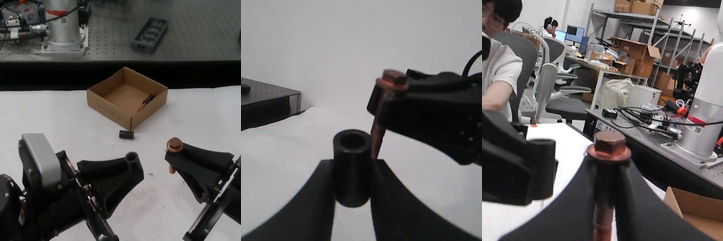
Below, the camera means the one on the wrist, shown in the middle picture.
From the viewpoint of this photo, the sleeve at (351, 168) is 106 mm away.
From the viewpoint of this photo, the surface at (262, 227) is 66 mm away.
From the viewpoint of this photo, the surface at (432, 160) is 583 mm away.
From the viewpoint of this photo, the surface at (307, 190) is 88 mm away.
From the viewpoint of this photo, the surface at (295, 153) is 527 mm away.
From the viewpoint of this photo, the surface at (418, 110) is 163 mm away.
